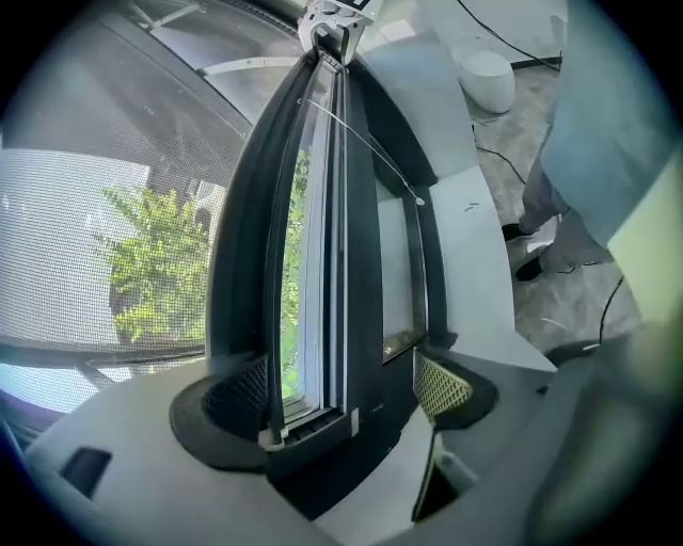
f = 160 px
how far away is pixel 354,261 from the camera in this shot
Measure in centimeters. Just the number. 16.0
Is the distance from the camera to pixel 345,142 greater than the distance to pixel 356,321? Yes
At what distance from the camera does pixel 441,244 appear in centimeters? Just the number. 66.3
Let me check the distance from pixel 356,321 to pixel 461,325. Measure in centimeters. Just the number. 65.5
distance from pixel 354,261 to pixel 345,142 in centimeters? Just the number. 16.3
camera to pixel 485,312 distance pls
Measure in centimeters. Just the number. 51.5
